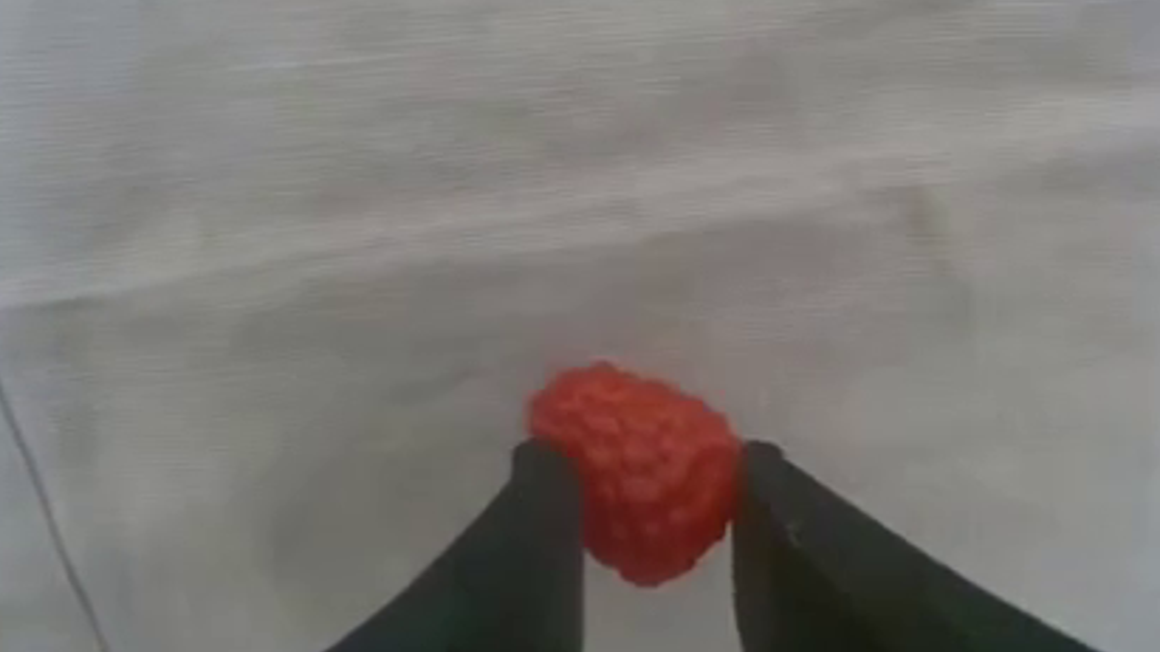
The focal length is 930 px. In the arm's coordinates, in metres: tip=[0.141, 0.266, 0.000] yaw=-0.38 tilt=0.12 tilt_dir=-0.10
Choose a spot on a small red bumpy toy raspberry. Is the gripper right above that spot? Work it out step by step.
Small red bumpy toy raspberry: pixel (650, 444)
Spot straight below the gripper: (676, 489)
Error right in the picture ≈ -0.006 m
Error up in the picture ≈ 0.012 m
Picture right, in the arm's axes = (cos(yaw), sin(yaw)) = (cos(-0.38), sin(-0.38)) = (0.929, -0.371)
Picture up, in the arm's axes = (-sin(yaw), cos(yaw)) = (0.371, 0.929)
Move = error right × picture right + error up × picture up = -0.006 × (0.929, -0.371) + 0.012 × (0.371, 0.929) = (-0.001, 0.013) m
New position = tip + move = (0.141, 0.266) + (-0.001, 0.013) = (0.140, 0.279) m
Distance to move = √((-0.001)² + 0.013²) = 0.013 m
Lined up (within 0.02 m)? 0.013 < 0.02, so yes
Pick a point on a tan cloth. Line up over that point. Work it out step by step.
Tan cloth: pixel (938, 131)
Spot straight below the gripper: (676, 489)
Error right in the picture ≈ 0.034 m
Error up in the picture ≈ 0.039 m
Picture right, in the arm's axes = (cos(yaw), sin(yaw)) = (cos(-0.38), sin(-0.38)) = (0.929, -0.371)
Picture up, in the arm's axes = (-sin(yaw), cos(yaw)) = (0.371, 0.929)
Move = error right × picture right + error up × picture up = 0.034 × (0.929, -0.371) + 0.039 × (0.371, 0.929) = (0.046, 0.024) m
New position = tip + move = (0.141, 0.266) + (0.046, 0.024) = (0.187, 0.290) m
Distance to move = √(0.046² + 0.024²) = 0.052 m
Lined up already (within 0.02 m)? 0.052 ≥ 0.02, so no
